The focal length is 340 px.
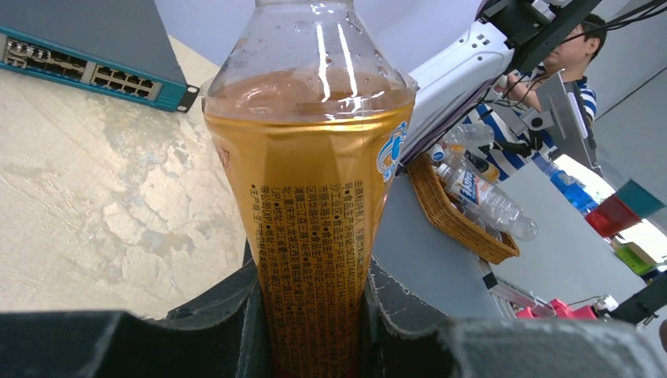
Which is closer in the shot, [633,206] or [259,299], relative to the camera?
[259,299]

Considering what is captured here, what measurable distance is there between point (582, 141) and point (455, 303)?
35.3 centimetres

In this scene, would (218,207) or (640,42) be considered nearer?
(218,207)

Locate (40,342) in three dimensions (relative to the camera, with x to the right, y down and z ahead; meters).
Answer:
(-0.028, 0.014, 0.032)

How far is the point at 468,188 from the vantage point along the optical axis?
2.469 ft

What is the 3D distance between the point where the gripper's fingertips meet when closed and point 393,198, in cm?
57.1

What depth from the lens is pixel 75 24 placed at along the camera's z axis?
35.4cm

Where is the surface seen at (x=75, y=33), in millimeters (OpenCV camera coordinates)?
(-269, -161, 344)

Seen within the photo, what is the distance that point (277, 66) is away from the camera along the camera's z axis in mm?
78

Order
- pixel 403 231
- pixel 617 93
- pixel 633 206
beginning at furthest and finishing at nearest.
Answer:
pixel 617 93 → pixel 633 206 → pixel 403 231

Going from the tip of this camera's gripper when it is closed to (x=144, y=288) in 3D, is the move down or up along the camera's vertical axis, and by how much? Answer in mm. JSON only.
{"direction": "down", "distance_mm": 54}

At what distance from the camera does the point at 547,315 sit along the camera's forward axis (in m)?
0.807

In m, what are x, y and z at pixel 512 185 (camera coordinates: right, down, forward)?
(1.260, -0.036, 2.438)

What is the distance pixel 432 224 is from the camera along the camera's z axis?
0.746 metres

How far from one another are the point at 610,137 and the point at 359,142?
3387mm

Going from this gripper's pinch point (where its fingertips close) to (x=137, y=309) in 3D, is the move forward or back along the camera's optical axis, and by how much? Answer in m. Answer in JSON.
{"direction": "forward", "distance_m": 0.106}

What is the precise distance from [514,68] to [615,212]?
2260 millimetres

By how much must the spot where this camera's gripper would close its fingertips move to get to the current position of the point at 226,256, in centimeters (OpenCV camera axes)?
(-10.5, 4.2, 19.4)

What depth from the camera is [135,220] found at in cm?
30.1

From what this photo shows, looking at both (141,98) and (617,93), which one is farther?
(617,93)

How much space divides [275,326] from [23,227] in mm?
252

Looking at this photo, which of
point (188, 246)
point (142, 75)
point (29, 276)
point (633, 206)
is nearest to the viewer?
point (29, 276)

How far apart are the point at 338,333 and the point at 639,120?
11.060ft

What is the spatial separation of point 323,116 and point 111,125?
0.369 m

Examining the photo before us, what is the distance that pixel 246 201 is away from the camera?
3.26 inches

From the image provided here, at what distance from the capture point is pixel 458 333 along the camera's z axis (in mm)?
33

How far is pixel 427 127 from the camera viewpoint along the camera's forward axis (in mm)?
762
